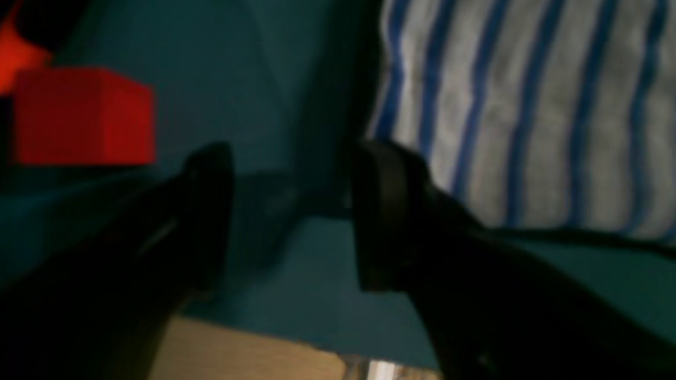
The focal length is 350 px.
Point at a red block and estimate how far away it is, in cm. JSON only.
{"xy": [81, 107], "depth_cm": 11.2}
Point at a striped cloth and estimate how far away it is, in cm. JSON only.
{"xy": [547, 94], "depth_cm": 12.3}
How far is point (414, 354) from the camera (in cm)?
14.0
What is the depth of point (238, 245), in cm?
14.2
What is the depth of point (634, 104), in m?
0.121
